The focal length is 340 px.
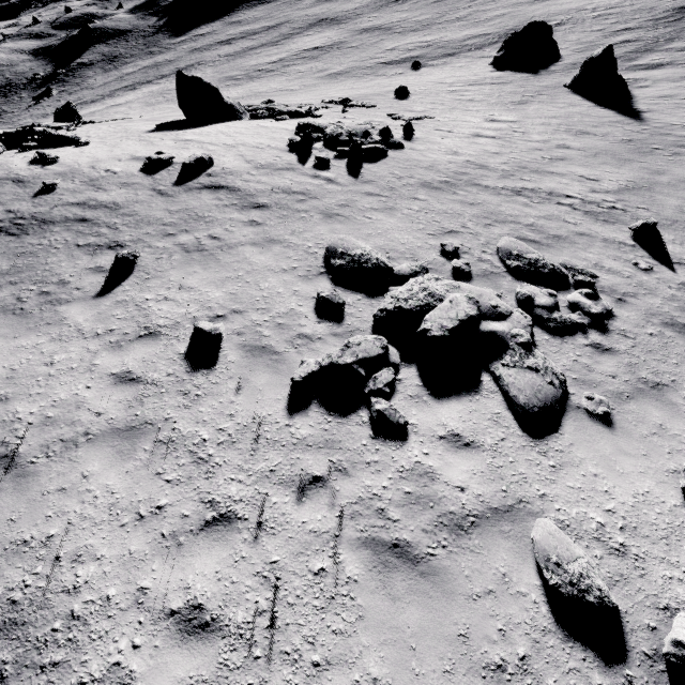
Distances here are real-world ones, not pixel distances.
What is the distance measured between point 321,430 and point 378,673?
2.96 meters

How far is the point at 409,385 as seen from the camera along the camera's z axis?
6.32 metres

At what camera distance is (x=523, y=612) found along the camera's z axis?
13.5 ft

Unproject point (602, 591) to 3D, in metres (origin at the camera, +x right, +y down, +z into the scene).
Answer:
(3.14, 3.01, 4.15)

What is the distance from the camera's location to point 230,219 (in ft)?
33.6

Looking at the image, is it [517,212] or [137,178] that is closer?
[517,212]

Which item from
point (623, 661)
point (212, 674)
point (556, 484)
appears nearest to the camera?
point (212, 674)

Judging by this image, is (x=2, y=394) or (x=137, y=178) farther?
(x=137, y=178)

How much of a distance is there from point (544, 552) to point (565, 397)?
9.94 feet

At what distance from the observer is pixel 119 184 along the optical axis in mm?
11875

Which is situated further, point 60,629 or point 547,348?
point 547,348

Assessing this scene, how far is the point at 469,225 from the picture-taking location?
10.6 metres

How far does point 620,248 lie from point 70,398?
46.1 ft

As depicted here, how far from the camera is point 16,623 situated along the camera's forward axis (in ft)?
12.8

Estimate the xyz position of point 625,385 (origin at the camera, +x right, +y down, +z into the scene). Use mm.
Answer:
(5531, 847, 6691)

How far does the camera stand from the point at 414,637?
391 centimetres

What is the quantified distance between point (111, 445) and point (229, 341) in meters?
2.60

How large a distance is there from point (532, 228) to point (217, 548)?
11.6 meters

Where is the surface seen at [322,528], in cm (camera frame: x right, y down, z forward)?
(-27, 252, 464)

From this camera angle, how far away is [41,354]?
21.8ft

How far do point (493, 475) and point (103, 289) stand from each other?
30.0ft

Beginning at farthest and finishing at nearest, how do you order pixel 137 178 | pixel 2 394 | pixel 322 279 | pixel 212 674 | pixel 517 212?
pixel 137 178, pixel 517 212, pixel 322 279, pixel 2 394, pixel 212 674

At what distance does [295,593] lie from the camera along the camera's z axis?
4137mm
